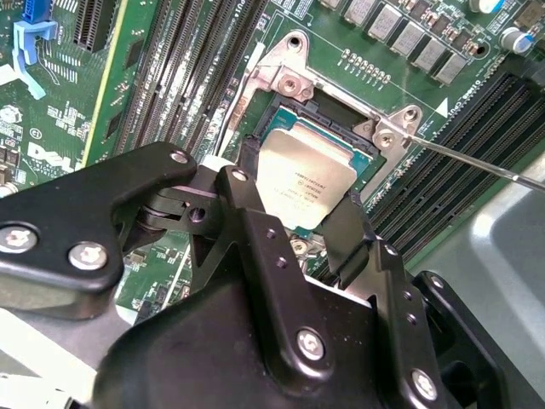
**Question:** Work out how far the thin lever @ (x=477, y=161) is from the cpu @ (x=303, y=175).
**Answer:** Straight line: 6.6 centimetres.

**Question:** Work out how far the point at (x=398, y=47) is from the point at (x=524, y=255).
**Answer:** Straight line: 10.3 centimetres.

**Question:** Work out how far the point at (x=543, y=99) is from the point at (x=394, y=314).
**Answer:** Straight line: 11.2 centimetres.

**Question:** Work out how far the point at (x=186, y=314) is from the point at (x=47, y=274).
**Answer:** Straight line: 2.4 centimetres.

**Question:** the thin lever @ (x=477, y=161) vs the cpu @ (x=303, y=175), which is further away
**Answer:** The cpu is further away.

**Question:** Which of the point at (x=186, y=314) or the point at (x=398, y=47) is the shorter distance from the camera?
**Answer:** the point at (x=186, y=314)

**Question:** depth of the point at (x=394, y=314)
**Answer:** Around 8.6 centimetres.

